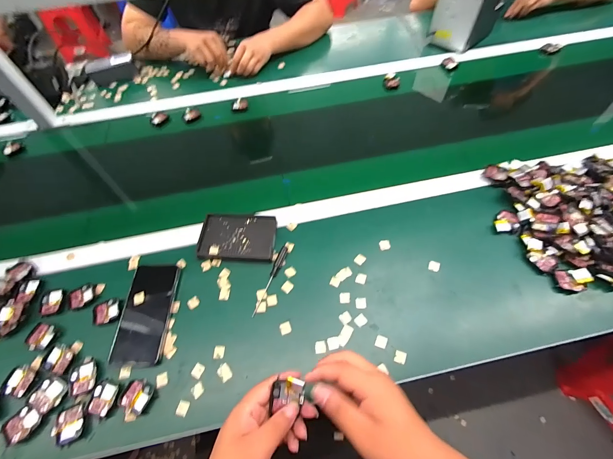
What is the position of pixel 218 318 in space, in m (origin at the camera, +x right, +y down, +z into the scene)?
(-0.145, 0.146, 0.473)

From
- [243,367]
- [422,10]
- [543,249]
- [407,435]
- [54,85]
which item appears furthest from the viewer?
[422,10]

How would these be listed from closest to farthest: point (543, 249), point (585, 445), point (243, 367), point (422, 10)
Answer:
point (243, 367)
point (543, 249)
point (585, 445)
point (422, 10)

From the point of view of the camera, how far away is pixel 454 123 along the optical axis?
124.1 centimetres

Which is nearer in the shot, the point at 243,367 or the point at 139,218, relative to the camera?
the point at 243,367

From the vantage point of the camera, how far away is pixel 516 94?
175.7cm

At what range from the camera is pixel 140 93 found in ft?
2.718

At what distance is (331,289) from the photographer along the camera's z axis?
0.491 m

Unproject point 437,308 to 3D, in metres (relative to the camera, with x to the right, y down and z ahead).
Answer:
(0.212, 0.129, 0.472)

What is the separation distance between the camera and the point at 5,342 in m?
0.456

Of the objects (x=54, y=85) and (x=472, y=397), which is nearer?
(x=54, y=85)

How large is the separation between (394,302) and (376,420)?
21.5cm

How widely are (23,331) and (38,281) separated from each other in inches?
3.72

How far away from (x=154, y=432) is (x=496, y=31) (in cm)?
143.2

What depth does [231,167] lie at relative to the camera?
1059 millimetres

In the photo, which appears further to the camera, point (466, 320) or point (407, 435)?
point (466, 320)

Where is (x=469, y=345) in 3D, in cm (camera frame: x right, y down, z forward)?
(24.5, 17.5, 44.0)

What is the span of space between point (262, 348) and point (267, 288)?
0.318 feet

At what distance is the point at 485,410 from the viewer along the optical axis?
1011 mm

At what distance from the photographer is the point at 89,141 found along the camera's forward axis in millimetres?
824

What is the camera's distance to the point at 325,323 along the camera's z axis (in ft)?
1.517

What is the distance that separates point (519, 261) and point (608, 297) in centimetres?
13.1

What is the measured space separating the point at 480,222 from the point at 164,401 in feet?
1.987
